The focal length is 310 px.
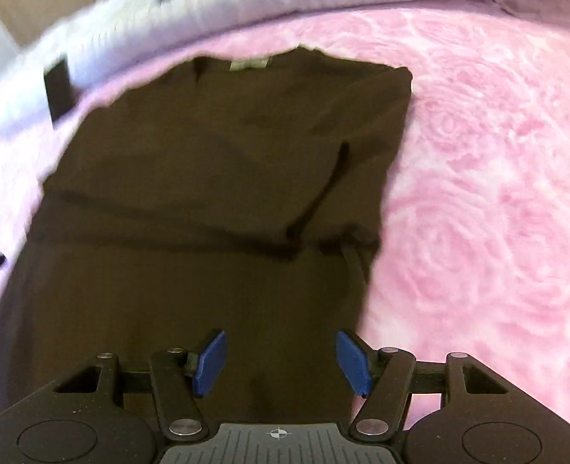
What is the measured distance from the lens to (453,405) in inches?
2.26

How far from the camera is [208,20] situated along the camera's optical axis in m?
0.43

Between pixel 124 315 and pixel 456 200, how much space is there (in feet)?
0.94

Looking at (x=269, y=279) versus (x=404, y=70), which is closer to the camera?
(x=269, y=279)

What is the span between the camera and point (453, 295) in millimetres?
191

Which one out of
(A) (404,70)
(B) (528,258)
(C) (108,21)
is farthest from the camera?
(C) (108,21)

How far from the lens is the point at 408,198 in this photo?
240 millimetres

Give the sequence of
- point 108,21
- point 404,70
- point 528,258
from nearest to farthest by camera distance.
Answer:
point 528,258 → point 404,70 → point 108,21

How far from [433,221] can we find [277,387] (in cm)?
16.5

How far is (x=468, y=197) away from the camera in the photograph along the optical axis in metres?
0.23

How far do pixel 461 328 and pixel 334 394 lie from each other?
9.3cm

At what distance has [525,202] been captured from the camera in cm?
20.6

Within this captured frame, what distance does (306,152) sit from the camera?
0.25 m

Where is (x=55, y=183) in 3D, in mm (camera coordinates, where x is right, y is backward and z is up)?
(-296, -330, 70)

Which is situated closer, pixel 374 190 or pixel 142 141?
pixel 374 190

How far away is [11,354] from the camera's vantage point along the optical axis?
229 millimetres

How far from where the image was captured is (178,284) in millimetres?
235

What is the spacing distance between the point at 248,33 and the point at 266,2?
0.06 metres

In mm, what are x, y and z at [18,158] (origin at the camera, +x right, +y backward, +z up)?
(-567, -489, 173)

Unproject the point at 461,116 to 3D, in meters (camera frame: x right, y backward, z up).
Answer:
(0.174, -0.264, 0.117)

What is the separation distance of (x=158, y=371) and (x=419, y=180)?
239 millimetres

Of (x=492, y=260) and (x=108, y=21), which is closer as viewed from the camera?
(x=492, y=260)

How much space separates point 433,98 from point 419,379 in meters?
0.29
